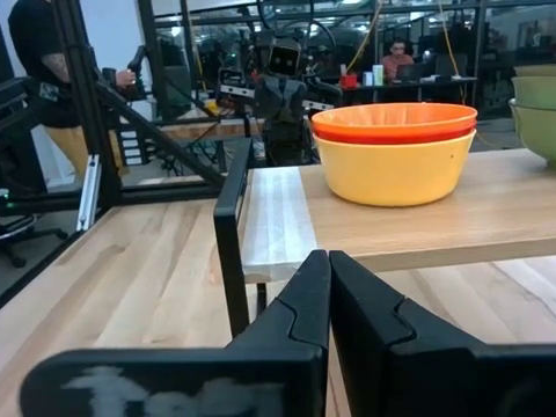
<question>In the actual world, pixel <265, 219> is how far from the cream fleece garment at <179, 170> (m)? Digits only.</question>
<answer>Can't see any cream fleece garment</answer>
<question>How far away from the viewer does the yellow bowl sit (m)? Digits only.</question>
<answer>0.24</answer>
